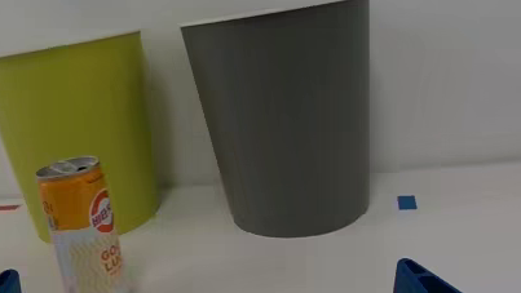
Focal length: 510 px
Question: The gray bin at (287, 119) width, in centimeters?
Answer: ~16.5 centimeters

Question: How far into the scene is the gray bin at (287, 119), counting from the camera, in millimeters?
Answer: ~478 millimeters

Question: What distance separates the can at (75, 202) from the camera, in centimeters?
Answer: ~39.6 centimeters

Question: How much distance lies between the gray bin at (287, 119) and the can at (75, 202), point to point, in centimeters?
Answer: ~20.7 centimeters

